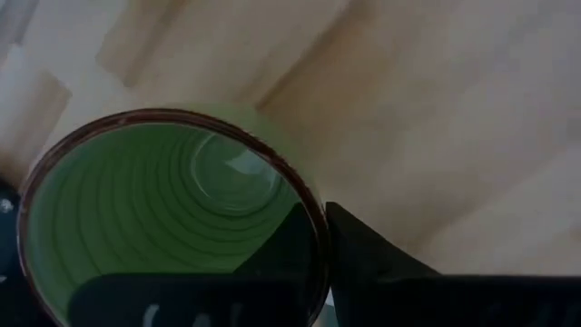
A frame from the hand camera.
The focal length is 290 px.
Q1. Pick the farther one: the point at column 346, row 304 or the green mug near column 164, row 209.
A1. the green mug near column 164, row 209

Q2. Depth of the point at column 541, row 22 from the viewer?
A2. 138 millimeters

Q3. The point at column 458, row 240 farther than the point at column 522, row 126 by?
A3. 29 millimeters

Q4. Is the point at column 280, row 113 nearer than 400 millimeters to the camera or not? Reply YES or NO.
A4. YES

